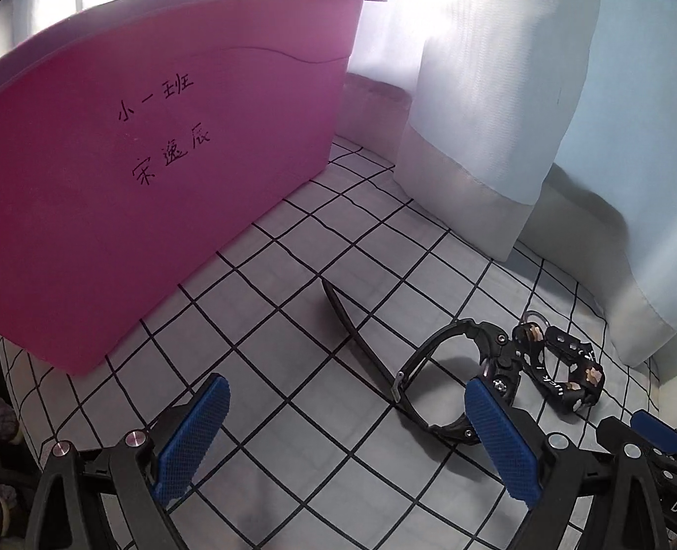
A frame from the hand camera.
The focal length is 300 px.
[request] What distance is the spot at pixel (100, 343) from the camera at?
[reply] 5.9 inches.
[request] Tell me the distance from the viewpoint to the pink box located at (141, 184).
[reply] 4.8 inches.
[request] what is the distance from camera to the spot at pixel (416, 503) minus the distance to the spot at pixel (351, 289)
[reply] -3.3 inches.
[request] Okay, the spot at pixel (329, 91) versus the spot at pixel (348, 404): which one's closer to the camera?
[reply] The spot at pixel (348, 404).
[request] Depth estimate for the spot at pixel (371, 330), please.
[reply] 7.6 inches.
